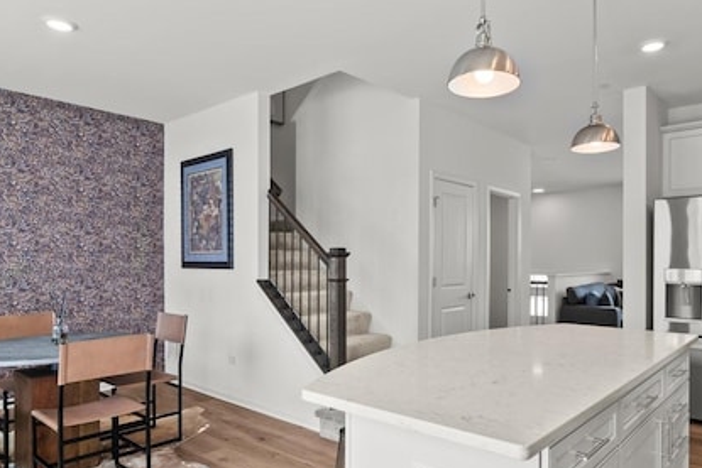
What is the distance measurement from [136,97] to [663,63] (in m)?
4.39

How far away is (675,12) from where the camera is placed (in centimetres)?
288

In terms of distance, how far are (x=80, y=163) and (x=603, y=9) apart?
4.67m

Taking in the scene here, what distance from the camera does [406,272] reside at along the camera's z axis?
453cm

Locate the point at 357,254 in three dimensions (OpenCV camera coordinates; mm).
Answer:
(83, 206, 5032)

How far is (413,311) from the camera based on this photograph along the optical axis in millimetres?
4450

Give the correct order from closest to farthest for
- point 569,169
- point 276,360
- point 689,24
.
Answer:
1. point 689,24
2. point 276,360
3. point 569,169

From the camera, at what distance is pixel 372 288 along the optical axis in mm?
4846

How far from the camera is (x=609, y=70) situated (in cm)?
379

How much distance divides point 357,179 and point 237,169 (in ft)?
3.65

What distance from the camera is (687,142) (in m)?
4.24

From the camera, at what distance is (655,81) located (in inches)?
157

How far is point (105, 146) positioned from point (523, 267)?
15.5 feet

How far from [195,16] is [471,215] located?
3.08 metres

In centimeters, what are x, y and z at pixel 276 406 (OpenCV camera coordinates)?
(-61, 144, 430)

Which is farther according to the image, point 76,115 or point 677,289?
point 76,115

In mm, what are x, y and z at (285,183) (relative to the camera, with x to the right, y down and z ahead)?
(-744, -581, 6136)

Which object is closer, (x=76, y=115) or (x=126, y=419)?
(x=126, y=419)

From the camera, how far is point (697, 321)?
3792mm

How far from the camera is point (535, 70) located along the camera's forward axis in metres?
3.88

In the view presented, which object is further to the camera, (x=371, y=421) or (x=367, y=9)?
(x=367, y=9)

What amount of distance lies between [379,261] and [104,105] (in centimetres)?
302

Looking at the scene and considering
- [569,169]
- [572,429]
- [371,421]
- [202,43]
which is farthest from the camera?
[569,169]
